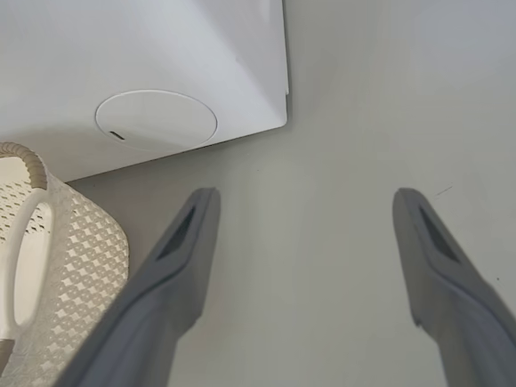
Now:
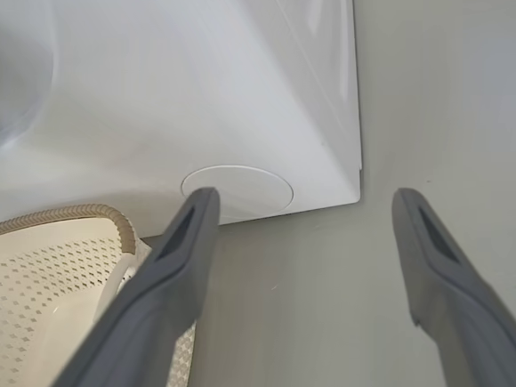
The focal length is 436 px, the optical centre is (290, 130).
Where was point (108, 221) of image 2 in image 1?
[17, 160]
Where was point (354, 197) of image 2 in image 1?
[281, 121]
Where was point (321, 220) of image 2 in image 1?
[252, 147]
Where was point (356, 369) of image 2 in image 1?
[289, 285]
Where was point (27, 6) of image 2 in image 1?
out of view
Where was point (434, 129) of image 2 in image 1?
[361, 48]
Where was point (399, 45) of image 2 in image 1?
out of view
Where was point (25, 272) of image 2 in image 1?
out of view
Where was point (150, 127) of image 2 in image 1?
[47, 51]
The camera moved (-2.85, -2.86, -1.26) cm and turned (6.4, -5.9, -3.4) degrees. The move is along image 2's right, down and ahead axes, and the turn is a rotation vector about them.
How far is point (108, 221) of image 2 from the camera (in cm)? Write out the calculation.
In image 1: (17, 160)
Lens distortion: small
Without the rotation = (17, 160) rotated by (-6.4, 5.9, 3.4) degrees = (71, 192)
Parallax in x = 71 - 108 = -37 px
Pixels from centre = 71 - 290 = -219 px
Depth = (focal length · move right - pixels from centre · move ahead) / parallax = (436 · (-2.85) - (-219) · (-1.26)) / (-37) = (-1242.6 - 275.94) / (-37) = -1518.54 / (-37) = 41.0 cm
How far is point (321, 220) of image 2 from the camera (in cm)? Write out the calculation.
In image 1: (252, 147)
Lens distortion: small
Without the rotation = (252, 147) rotated by (-6.4, 5.9, 3.4) degrees = (294, 195)
Parallax in x = 294 - 321 = -27 px
Pixels from centre = 294 - 290 = 4 px
Depth = (focal length · move right - pixels from centre · move ahead) / parallax = (436 · (-2.85) - 4 · (-1.26)) / (-27) = (-1242.6 - (-5.04)) / (-27) = -1237.56 / (-27) = 45.8 cm
